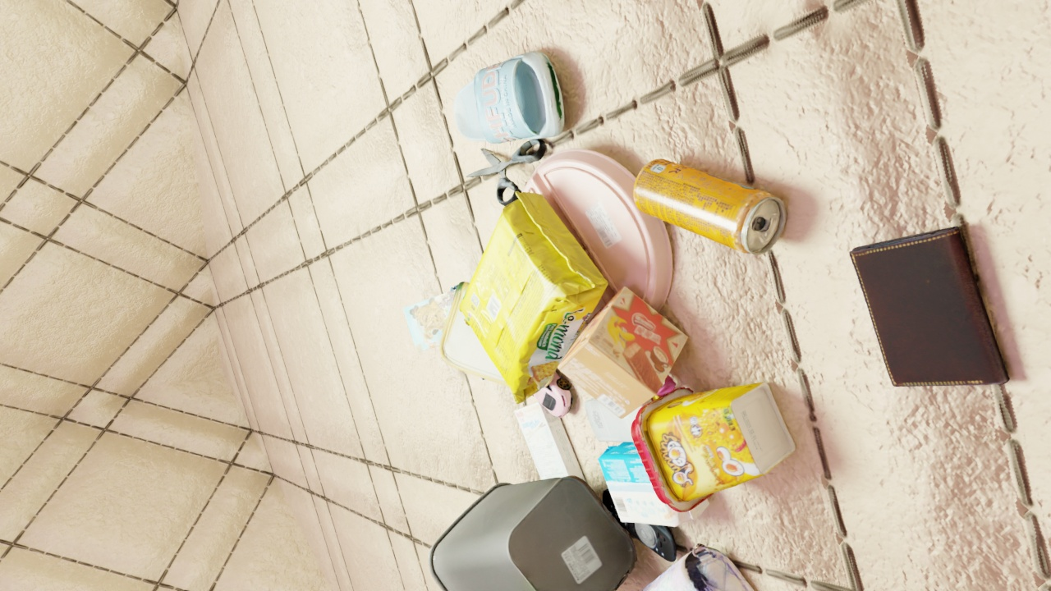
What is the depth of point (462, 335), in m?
1.200
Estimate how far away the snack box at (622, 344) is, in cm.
83.1
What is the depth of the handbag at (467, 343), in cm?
104.4
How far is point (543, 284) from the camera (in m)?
0.877
